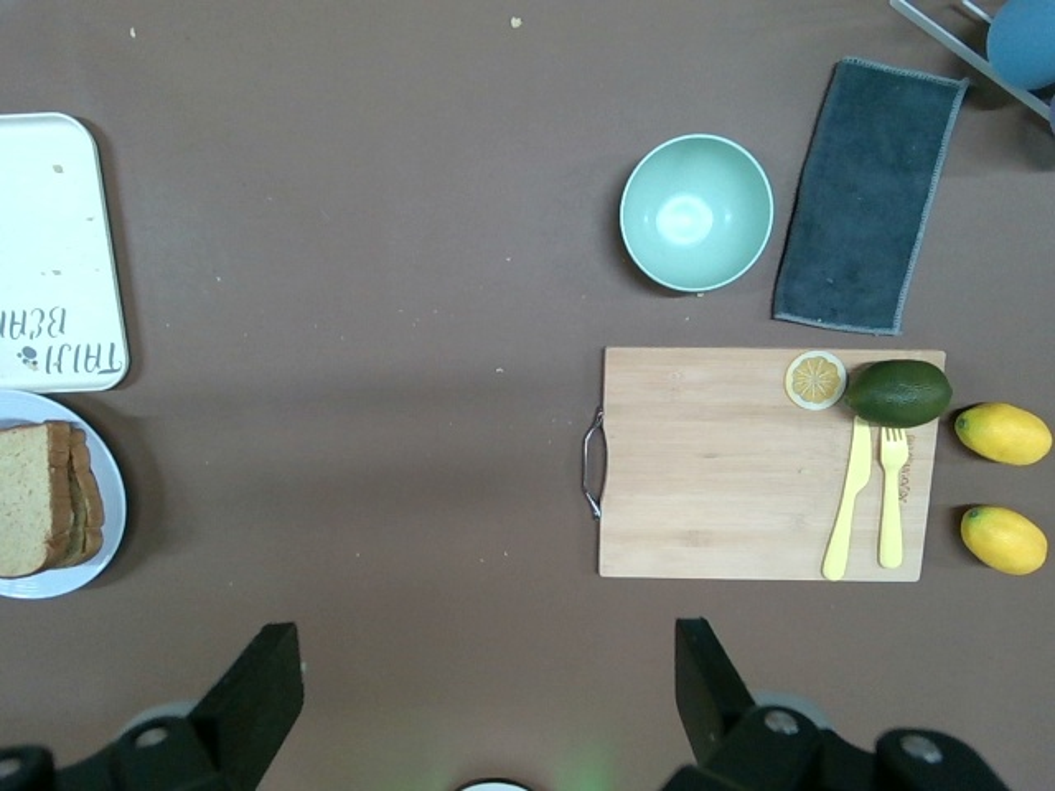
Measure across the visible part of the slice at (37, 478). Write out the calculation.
True span ≈ 13.5 cm
Endpoints: (37, 425), (37, 571)
Span in the image = 571 - 425 = 146 px
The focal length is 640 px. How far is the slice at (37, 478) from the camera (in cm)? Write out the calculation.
Distance from the camera = focal length × true span / span in the image = 640 × 13.5 / 146 = 59.2 cm
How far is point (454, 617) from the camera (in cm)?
68.5
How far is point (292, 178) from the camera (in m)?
0.613
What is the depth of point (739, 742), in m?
0.101
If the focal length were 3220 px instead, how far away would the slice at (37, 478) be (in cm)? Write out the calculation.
Distance from the camera = focal length × true span / span in the image = 3220 × 13.5 / 146 = 297.7 cm
